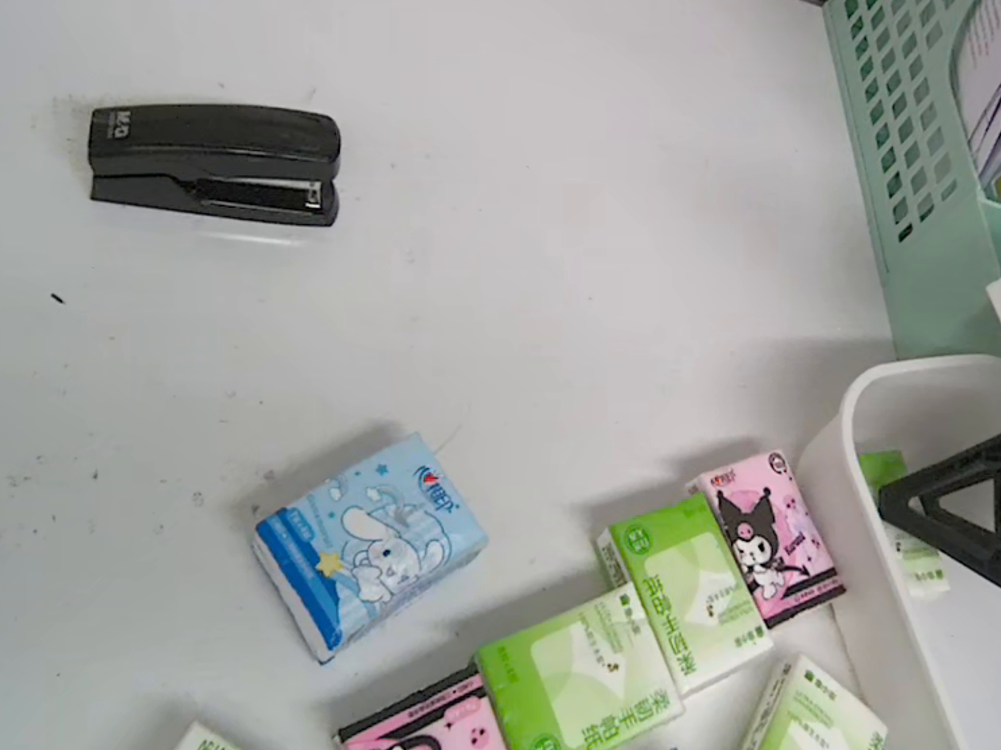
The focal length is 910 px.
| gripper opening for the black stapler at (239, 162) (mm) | 47 |
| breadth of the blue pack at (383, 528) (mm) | 74 |
